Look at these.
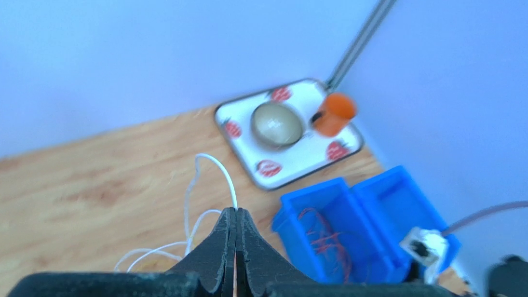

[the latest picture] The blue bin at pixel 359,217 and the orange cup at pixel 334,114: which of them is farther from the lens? The orange cup
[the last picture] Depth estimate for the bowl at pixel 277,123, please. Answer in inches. 30.9 inches
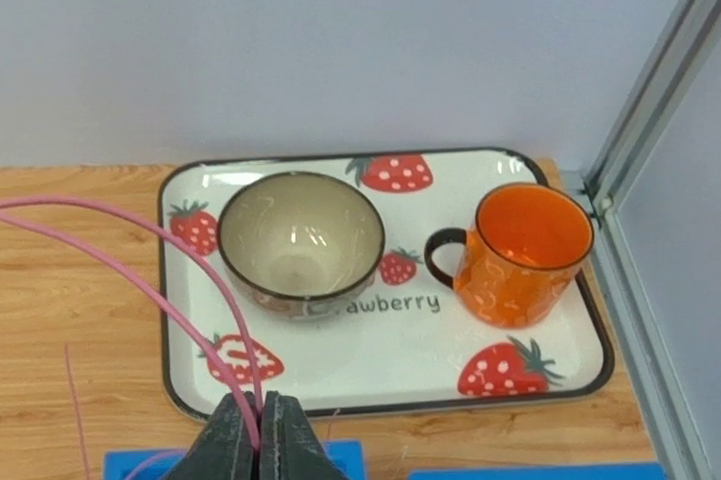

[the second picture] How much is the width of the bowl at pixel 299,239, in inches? 5.1 inches
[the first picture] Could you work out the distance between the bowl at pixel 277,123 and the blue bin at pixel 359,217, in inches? 12.0 inches
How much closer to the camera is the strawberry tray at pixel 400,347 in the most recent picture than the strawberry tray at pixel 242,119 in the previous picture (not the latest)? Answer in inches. 7.1 inches
